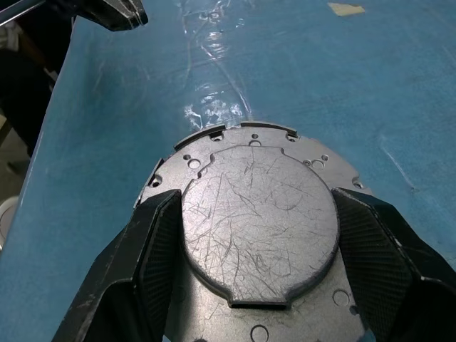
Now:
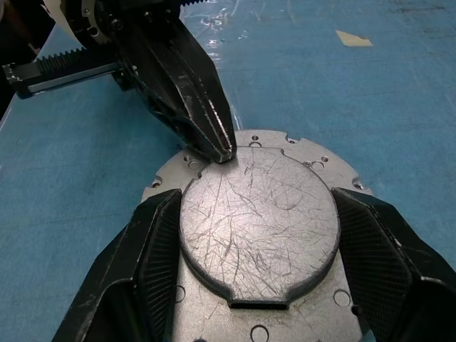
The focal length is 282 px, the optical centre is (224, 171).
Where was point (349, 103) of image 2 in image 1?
[347, 69]
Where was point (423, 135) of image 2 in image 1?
[422, 87]
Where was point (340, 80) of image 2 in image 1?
[337, 49]
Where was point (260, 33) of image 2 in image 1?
[255, 19]
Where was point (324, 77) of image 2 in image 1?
[321, 49]
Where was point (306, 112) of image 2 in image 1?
[307, 84]
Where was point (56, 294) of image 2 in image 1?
hidden
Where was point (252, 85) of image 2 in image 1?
[254, 67]
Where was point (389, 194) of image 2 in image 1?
[392, 144]
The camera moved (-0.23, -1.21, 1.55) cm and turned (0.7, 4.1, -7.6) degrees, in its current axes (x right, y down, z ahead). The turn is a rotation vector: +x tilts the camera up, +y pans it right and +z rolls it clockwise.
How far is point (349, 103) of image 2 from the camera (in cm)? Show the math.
Same point in image 1: (347, 69)
Lens distortion: small
With the camera's turn undone = (347, 69) rotated by (-0.7, -4.1, 7.6) degrees = (335, 91)
Parallax in x = 335 − 349 = -14 px
Pixels from centre = 335 − 224 = 111 px
Depth = (focal length × move right − pixels from centre × move ahead) ÷ parallax = (282 × (-0.23) − 111 × 1.55) ÷ (-14) = (-64.86 − 172.05) ÷ (-14) = -236.91 ÷ (-14) = 16.9 cm
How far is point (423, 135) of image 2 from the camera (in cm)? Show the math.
Same point in image 1: (422, 87)
Lens distortion: small
With the camera's turn undone = (422, 87) rotated by (-0.7, -4.1, 7.6) degrees = (401, 119)
Parallax in x = 401 − 423 = -22 px
Pixels from centre = 401 − 224 = 177 px
Depth = (focal length × move right − pixels from centre × move ahead) ÷ parallax = (282 × (-0.23) − 177 × 1.55) ÷ (-22) = (-64.86 − 274.35) ÷ (-22) = -339.21 ÷ (-22) = 15.4 cm
